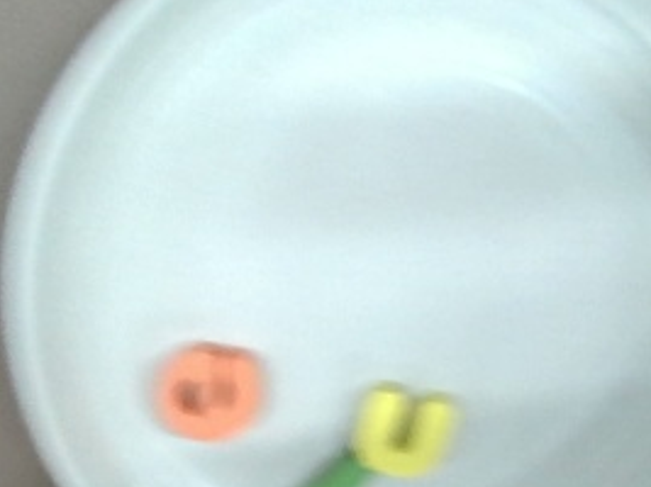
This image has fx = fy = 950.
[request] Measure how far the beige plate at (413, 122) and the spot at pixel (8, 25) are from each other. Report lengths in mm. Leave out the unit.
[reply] 99
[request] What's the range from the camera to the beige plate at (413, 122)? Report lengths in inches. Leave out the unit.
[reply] 9.5
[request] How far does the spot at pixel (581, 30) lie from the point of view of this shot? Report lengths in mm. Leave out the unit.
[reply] 233
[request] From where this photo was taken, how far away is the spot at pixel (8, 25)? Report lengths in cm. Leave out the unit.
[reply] 23.5
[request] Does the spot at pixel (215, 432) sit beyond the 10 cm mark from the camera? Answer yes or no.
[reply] Yes.
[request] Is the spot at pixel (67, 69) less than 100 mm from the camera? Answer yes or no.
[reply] No.
